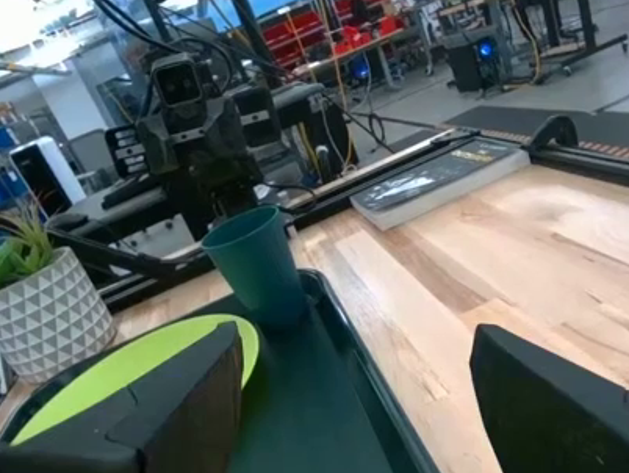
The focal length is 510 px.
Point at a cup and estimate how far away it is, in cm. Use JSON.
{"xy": [246, 245], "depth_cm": 45.9}
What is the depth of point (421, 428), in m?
0.319
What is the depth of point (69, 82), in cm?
447.5
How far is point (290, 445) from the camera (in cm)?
34.5
